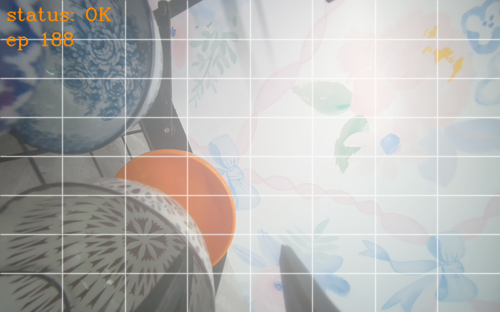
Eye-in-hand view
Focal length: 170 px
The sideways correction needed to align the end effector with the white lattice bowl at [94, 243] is 3.8 inches to the left.
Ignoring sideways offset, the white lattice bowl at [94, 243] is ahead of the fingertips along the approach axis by 0.9 inches.
